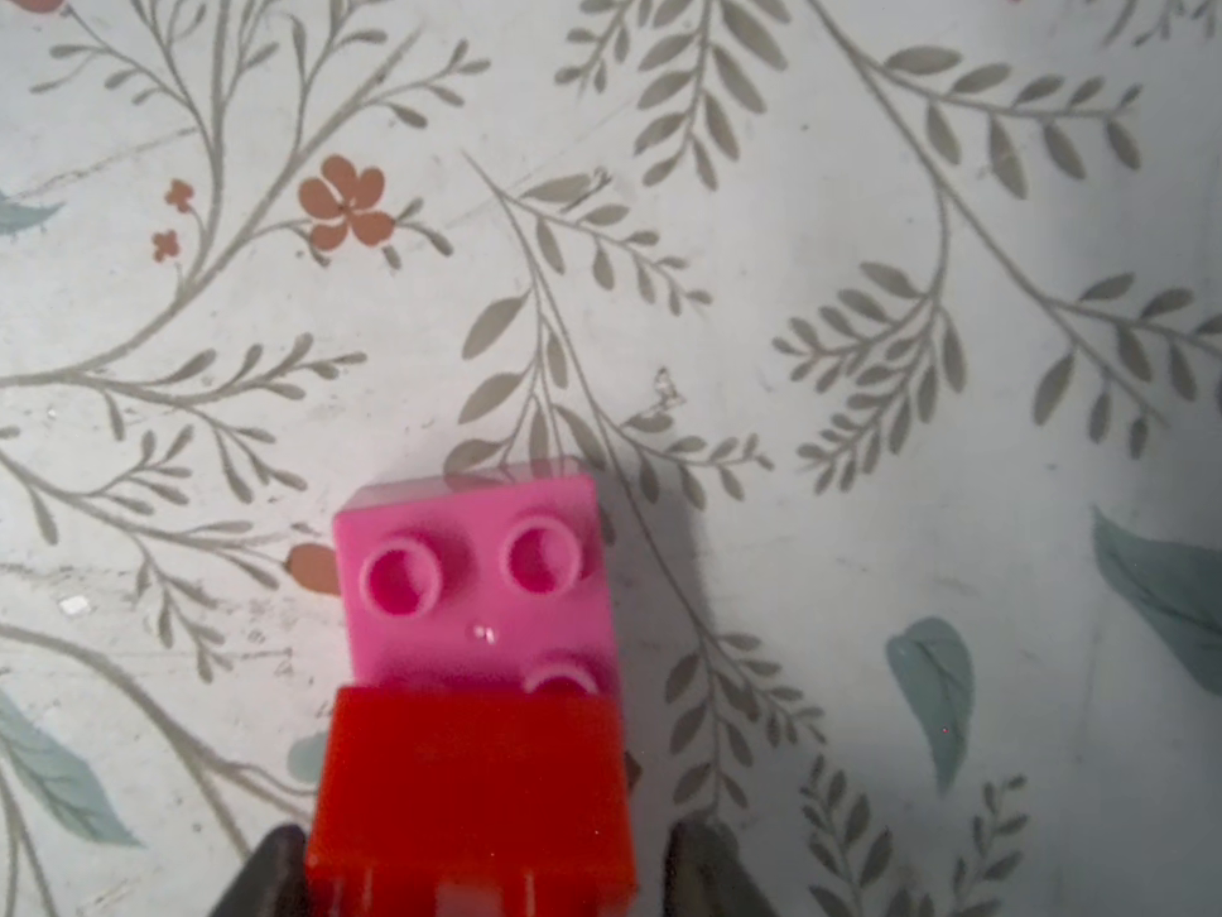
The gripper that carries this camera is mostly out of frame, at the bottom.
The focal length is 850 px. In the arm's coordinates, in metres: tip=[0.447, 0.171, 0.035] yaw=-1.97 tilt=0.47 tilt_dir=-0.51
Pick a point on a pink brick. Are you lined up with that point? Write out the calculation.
Pink brick: at (476, 571)
Spot straight below the gripper: (502, 879)
Gap right in the picture ≈ -0.003 m
Gap up in the picture ≈ 0.031 m
Picture right, in the arm's axes = (cos(yaw), sin(yaw)) = (cos(-1.97), sin(-1.97)) = (-0.389, -0.921)
Picture up, in the arm's axes = (-sin(yaw), cos(yaw)) = (0.921, -0.389)
Move = gap right * picture right + gap up * picture up = -0.003 * (-0.389, -0.921) + 0.031 * (0.921, -0.389) = (0.030, -0.009) m
Goal = tip + move = (0.447, 0.171) + (0.030, -0.009) = (0.477, 0.162) m
Length of the move = sqrt(0.030^2 + (-0.009)^2) = 0.031 m
Lined up (within 0.02 m)? 0.031 >= 0.02, so no
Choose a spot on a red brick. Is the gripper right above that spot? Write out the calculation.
Red brick: at (476, 806)
Spot straight below the gripper: (502, 879)
Gap right in the picture ≈ -0.004 m
Gap up in the picture ≈ 0.011 m
Picture right, in the arm's axes = (cos(yaw), sin(yaw)) = (cos(-1.97), sin(-1.97)) = (-0.389, -0.921)
Picture up, in the arm's axes = (-sin(yaw), cos(yaw)) = (0.921, -0.389)
Move = gap right * picture right + gap up * picture up = -0.004 * (-0.389, -0.921) + 0.011 * (0.921, -0.389) = (0.012, -0.001) m
Goal = tip + move = (0.447, 0.171) + (0.012, -0.001) = (0.459, 0.170) m
Length of the move = sqrt(0.012^2 + (-0.001)^2) = 0.012 m
Lined up (within 0.02 m)? 0.012 < 0.02, so yes
